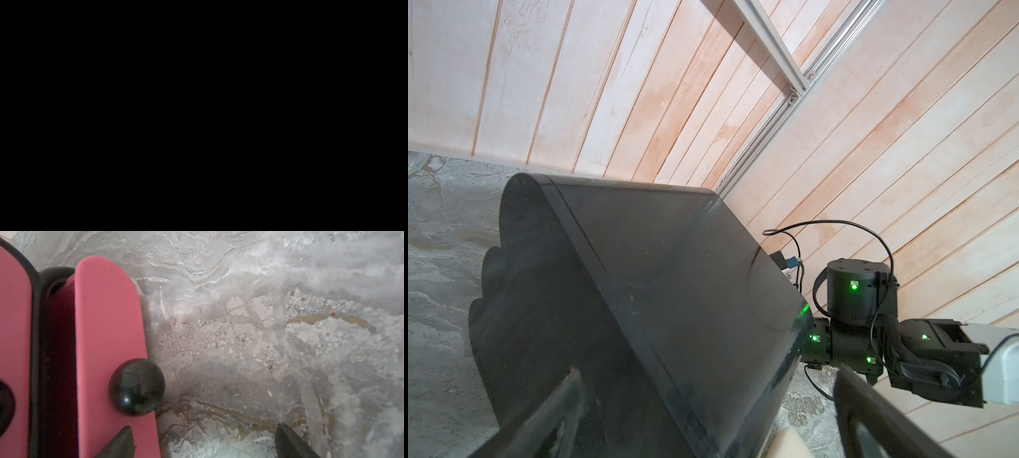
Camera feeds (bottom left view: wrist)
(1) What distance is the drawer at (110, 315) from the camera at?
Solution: 11.8 centimetres
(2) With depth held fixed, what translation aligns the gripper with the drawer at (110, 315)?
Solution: left 6.4 centimetres; up 4.6 centimetres
